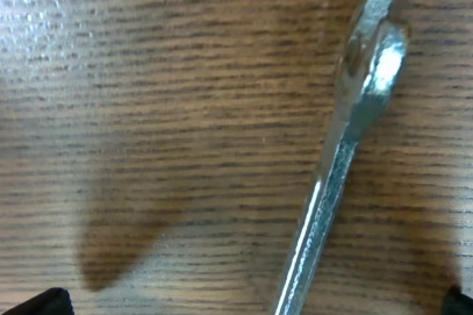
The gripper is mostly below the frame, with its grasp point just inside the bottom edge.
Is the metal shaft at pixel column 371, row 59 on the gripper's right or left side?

right

